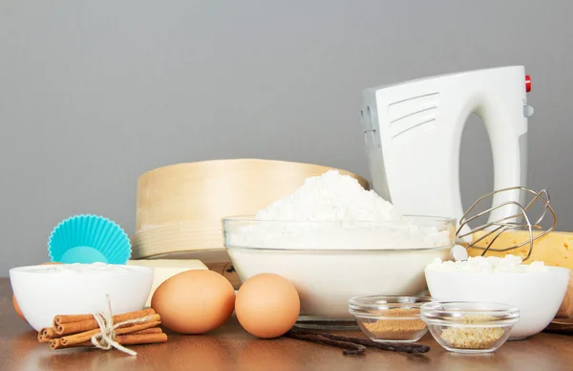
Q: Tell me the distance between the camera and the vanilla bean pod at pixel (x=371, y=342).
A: 78.7 cm.
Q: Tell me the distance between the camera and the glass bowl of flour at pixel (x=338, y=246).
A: 83.5 cm.
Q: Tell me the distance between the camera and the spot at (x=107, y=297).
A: 79.7 cm.
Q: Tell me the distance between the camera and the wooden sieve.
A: 110.9 cm.
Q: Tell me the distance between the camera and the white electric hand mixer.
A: 109.3 cm.
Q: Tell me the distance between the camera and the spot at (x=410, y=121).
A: 109.3 cm.
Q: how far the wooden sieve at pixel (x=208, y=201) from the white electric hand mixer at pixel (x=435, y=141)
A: Straight line: 21.5 cm.
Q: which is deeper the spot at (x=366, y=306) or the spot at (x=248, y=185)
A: It would be the spot at (x=248, y=185).
